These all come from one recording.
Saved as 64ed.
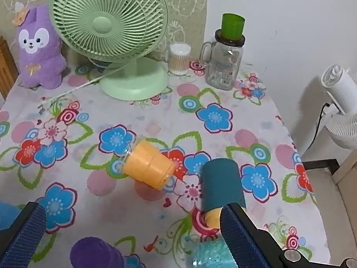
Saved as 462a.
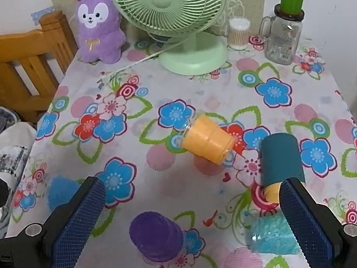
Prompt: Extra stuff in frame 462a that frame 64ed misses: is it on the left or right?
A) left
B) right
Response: A

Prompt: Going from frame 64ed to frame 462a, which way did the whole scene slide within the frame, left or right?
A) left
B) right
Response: B

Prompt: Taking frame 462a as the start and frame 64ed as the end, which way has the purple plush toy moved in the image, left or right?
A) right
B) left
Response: B

